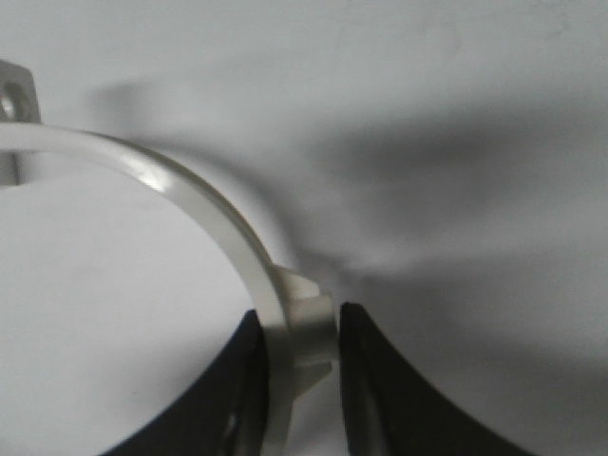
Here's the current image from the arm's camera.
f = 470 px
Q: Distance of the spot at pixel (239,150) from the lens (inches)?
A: approx. 5.8 in
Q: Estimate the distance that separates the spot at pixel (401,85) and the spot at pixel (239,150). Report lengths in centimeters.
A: approx. 5.3 cm
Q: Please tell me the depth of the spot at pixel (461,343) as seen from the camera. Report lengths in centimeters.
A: approx. 14.4 cm
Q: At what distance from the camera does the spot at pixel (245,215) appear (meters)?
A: approx. 0.147 m
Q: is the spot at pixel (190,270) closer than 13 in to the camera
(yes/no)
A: yes
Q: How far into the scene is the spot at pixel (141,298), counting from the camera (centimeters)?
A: approx. 15.0 cm
